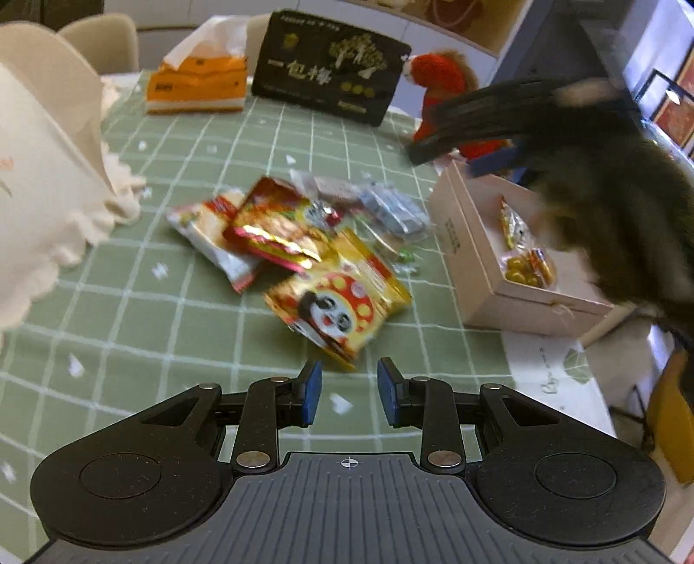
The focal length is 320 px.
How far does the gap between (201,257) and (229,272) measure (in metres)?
0.04

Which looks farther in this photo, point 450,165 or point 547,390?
point 450,165

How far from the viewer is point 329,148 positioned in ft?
1.37

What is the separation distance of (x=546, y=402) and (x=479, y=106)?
0.924ft

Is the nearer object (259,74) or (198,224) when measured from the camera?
(198,224)

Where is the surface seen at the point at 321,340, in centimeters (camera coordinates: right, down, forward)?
(-1.8, 3.8, 22.8)

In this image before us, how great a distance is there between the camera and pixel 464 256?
315 mm

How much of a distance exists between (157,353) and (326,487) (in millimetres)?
197

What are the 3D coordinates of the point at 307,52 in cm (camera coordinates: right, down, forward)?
(-6.5, -37.9, 42.4)

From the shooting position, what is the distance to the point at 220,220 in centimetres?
25.8

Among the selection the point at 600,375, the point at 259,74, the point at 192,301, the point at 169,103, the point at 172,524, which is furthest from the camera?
the point at 600,375

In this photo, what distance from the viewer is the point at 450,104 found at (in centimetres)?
16.7

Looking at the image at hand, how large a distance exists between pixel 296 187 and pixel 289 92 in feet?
0.91

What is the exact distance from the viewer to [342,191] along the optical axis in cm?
34.0

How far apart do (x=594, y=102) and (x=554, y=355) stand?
292 mm

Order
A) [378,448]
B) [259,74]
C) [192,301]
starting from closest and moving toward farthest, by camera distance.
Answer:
1. [378,448]
2. [192,301]
3. [259,74]

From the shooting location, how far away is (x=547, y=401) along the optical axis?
0.27 m

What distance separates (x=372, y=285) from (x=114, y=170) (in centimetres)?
30.7

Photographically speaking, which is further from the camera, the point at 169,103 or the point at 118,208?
the point at 169,103

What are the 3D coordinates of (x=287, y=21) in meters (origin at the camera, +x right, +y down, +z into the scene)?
(-0.095, -0.423, 0.383)

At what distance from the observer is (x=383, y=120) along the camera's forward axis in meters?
0.54

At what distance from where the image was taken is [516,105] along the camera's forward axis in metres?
0.14

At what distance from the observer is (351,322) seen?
0.24 meters
